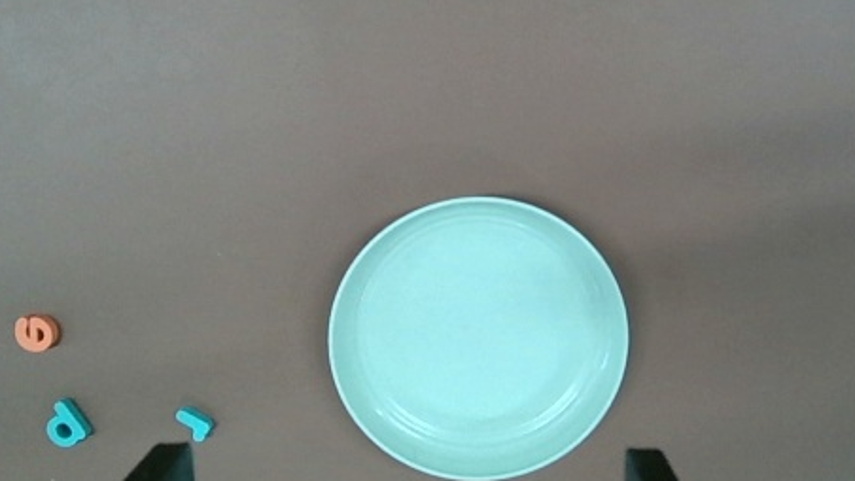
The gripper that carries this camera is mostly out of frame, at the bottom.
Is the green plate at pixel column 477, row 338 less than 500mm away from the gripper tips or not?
Yep.
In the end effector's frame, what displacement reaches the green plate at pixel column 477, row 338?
23mm to the right, 76mm down and 334mm forward.
